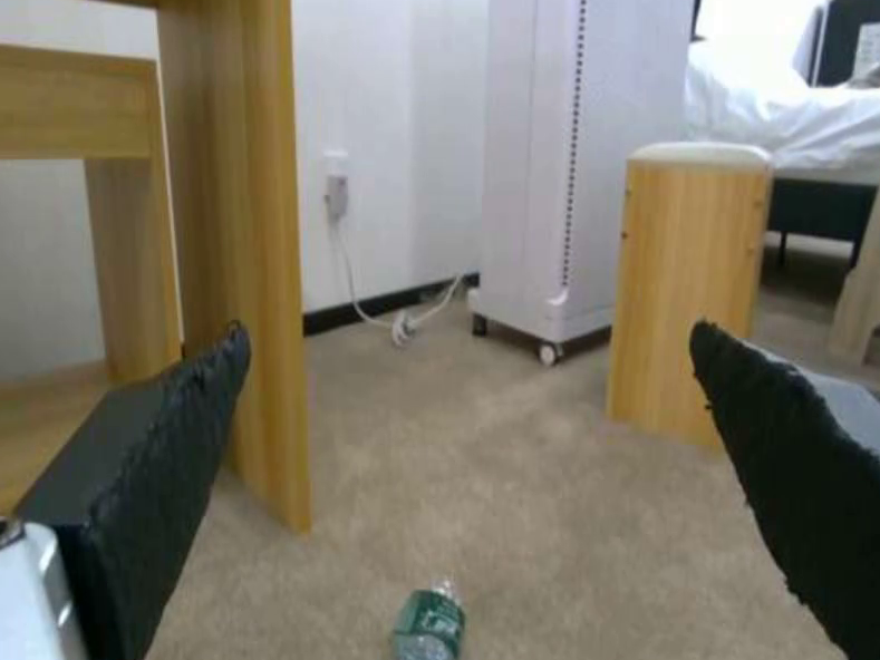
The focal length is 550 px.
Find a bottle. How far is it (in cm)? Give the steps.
Location: (427, 636)
Endpoints: (390, 642), (462, 642)
Apparent size = 462 − 390 = 72 px
True size ≈ 7.4 cm
Depth = focal length × true size / apparent size = 550 × 7.4 / 72 = 56.5 cm
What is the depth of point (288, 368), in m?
0.73
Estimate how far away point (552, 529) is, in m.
0.80
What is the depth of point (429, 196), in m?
1.78
